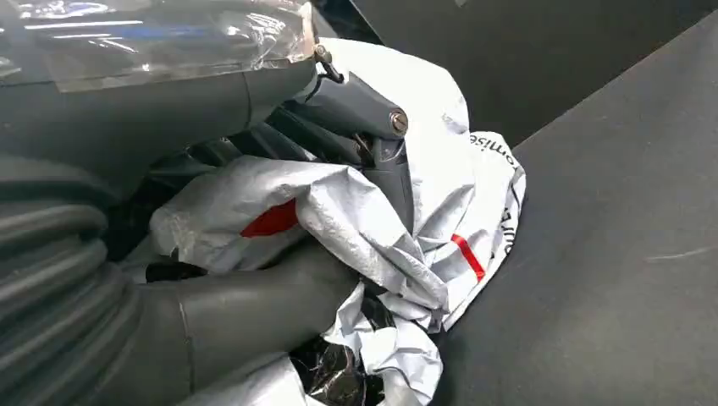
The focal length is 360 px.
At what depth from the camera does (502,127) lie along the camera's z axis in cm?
21.2

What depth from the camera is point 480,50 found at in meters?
0.202

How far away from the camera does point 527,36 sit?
0.635 feet

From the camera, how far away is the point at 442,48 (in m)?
0.207
